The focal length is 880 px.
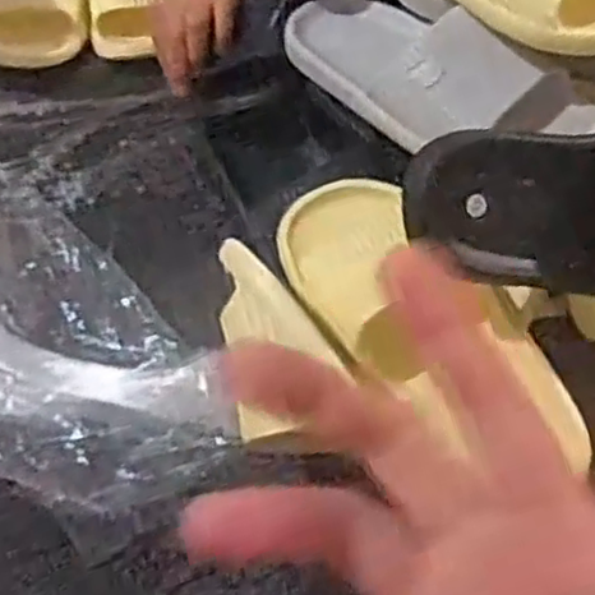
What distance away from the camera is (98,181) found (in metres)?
0.733

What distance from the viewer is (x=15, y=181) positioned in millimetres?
721

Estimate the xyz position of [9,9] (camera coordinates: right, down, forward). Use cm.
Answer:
(-26.0, -26.6, 82.5)

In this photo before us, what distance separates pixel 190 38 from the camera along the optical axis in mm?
732

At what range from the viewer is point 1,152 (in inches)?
28.96

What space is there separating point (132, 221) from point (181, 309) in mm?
92

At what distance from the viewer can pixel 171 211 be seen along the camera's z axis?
2.381 ft

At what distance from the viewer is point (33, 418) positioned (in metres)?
0.598

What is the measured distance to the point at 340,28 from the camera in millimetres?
657

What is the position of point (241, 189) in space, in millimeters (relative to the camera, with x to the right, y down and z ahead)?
(-42, -86, 696)

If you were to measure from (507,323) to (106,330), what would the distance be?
0.270 m

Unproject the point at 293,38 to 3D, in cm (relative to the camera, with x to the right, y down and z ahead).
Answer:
(-0.4, -20.2, 67.1)

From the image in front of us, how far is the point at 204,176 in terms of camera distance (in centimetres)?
74.8

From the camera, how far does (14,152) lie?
29.08 inches
